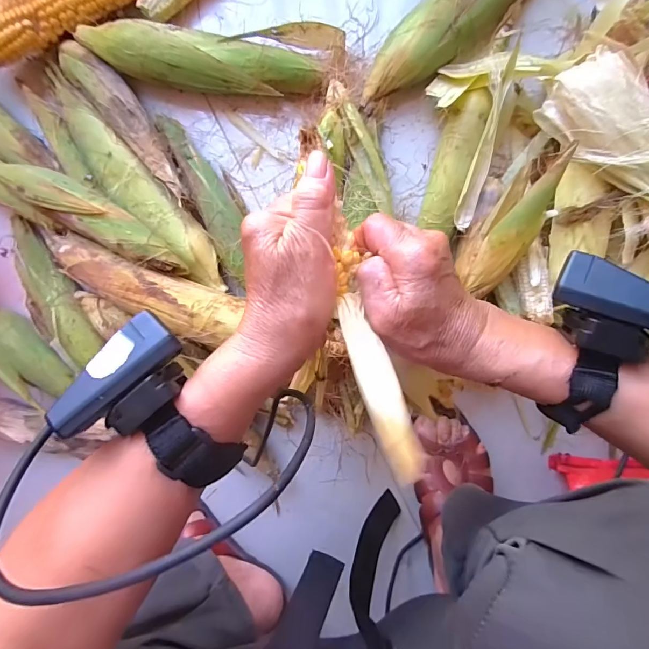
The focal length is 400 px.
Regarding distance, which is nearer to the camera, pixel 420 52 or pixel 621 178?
pixel 621 178

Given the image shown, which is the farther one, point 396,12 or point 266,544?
point 266,544

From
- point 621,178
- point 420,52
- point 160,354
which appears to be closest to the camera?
point 160,354

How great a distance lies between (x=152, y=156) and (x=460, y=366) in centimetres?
36.3

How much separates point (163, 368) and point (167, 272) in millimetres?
205

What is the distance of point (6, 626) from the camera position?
184 millimetres

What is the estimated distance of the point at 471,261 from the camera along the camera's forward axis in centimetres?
36.9

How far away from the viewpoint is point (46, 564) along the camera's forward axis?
0.197 meters

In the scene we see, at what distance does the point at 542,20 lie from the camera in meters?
0.401

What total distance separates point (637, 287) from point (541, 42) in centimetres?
36.0

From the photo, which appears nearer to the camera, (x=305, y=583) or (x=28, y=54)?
(x=305, y=583)

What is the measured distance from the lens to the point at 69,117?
42.7 centimetres

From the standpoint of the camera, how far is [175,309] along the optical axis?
38.3 cm

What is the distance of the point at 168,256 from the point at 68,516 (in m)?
0.244

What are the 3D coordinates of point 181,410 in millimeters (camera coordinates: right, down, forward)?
(-74, 45, 215)

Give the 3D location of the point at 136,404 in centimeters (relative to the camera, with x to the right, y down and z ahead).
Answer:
(-9.4, 4.0, 20.8)

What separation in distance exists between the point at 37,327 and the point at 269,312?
1.201 feet

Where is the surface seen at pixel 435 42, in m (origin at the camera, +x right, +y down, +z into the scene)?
(0.108, -0.272, 0.369)

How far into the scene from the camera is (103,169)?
1.360 ft

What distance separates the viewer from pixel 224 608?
40.2 cm

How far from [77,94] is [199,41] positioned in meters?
0.143

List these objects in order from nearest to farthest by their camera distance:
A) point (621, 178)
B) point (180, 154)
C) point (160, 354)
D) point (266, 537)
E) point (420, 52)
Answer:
1. point (160, 354)
2. point (621, 178)
3. point (420, 52)
4. point (180, 154)
5. point (266, 537)

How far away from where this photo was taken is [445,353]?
23.0cm
